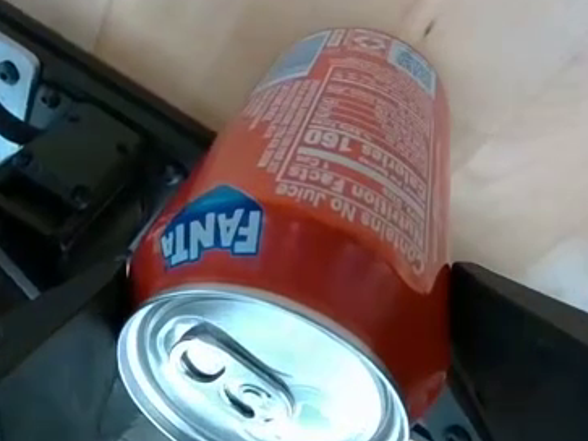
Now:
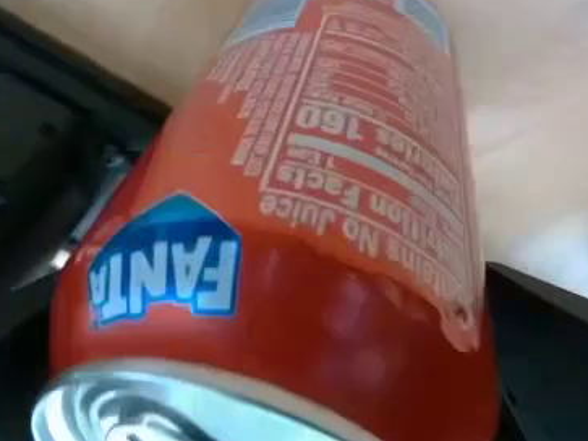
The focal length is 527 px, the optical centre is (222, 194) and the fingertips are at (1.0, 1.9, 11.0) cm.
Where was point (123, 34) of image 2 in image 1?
[184, 77]
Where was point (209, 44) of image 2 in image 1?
[247, 88]
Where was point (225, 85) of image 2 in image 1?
[255, 116]
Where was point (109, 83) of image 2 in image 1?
[170, 114]
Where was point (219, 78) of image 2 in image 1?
[251, 112]
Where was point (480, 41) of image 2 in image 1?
[480, 91]
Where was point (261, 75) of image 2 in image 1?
[281, 109]
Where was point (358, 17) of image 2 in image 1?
[357, 67]
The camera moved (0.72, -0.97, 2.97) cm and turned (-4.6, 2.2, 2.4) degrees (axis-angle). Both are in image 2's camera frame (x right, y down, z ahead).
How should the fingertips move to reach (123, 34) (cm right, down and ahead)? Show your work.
Match in image 1: (184, 77)
Lens distortion: small
Corrected for the turn = (184, 77) rotated by (4.6, -2.2, -2.4) degrees = (157, 33)
Parallax in x = 157 - 123 = 34 px
Pixels from centre = 157 - 222 = -65 px
Depth = (focal length * move right - pixels from centre * move ahead) / parallax = (527 * 0.72 - (-65) * 2.97) / 34 = (379.44 - (-193.05)) / 34 = 572.49 / 34 = 16.8 cm
Right of the camera = (x - centre x) * depth / focal length = (123 - 222) * 16.8 / 527 = -3.2 cm
Down from the camera = (y - centre y) * depth / focal length = (34 - 194) * 16.8 / 527 = -5.1 cm
Offset = (right, down, depth) - fingertips = (-3.2, -5.1, 16.8) - (1.0, 1.9, 11.0) = (-4.2, -7.0, 5.8) cm
Between the fingers? no
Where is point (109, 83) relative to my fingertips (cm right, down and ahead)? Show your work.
Match in image 1: (170, 114)
Lens distortion: small
Corrected for the turn = (170, 114) rotated by (4.6, -2.2, -2.4) degrees = (144, 72)
Parallax in x = 144 - 109 = 35 px
Pixels from centre = 144 - 222 = -78 px
Depth = (focal length * move right - pixels from centre * move ahead) / parallax = (527 * 0.72 - (-78) * 2.97) / 35 = (379.44 - (-231.66)) / 35 = 611.1 / 35 = 17.5 cm
Right of the camera = (x - centre x) * depth / focal length = (109 - 222) * 17.5 / 527 = -3.8 cm
Down from the camera = (y - centre y) * depth / focal length = (83 - 194) * 17.5 / 527 = -3.7 cm
Offset = (right, down, depth) - fingertips = (-3.8, -3.7, 17.5) - (1.0, 1.9, 11.0) = (-4.8, -5.6, 6.5) cm
Between the fingers? no
